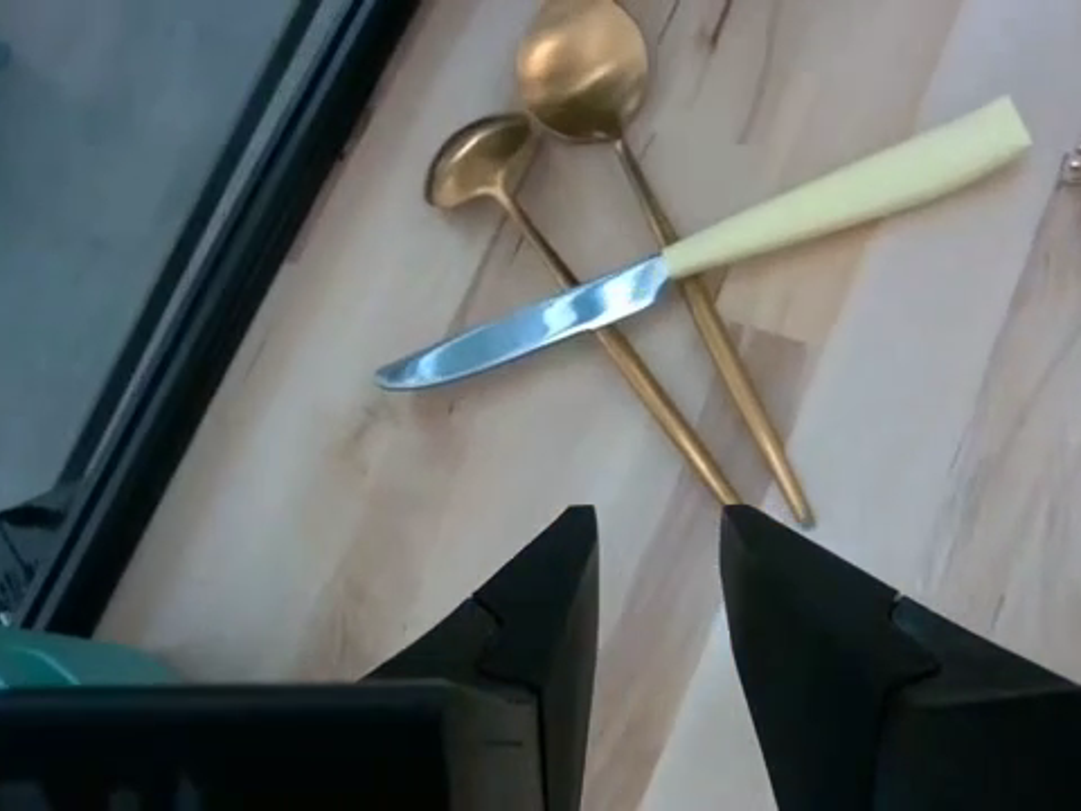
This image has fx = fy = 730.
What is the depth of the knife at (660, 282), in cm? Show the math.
Actual size ~ 21.0 cm
Endpoints: (414, 389), (1024, 124)
Size in pixels = sqrt((1024 - 414)**2 + (389 - 124)**2) = 665 px
Depth = focal length * actual size / size in pixels = 730 * 21.0 / 665 = 23.1 cm
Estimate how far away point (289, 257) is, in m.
0.314
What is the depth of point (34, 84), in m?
2.088
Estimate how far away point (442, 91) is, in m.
0.310
